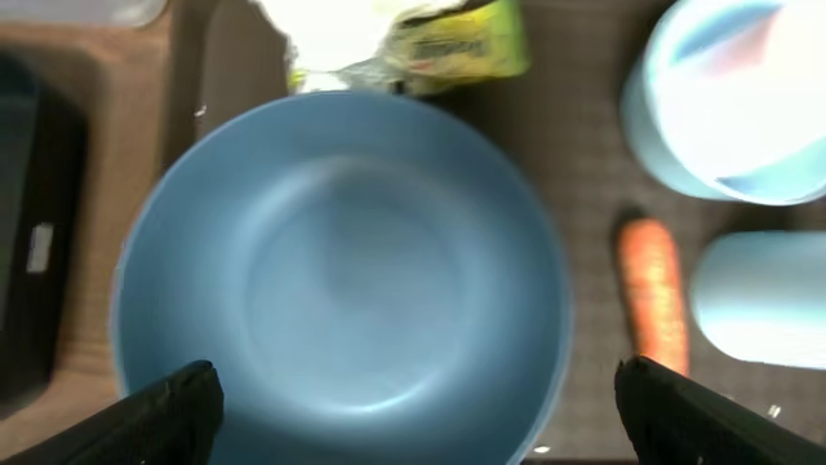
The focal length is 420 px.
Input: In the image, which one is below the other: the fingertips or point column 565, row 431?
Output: point column 565, row 431
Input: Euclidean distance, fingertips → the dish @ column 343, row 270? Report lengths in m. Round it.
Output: roughly 0.14m
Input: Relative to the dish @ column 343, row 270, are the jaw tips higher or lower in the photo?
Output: lower
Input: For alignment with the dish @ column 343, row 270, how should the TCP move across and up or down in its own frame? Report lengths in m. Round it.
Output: left by 0.04m, down by 0.05m
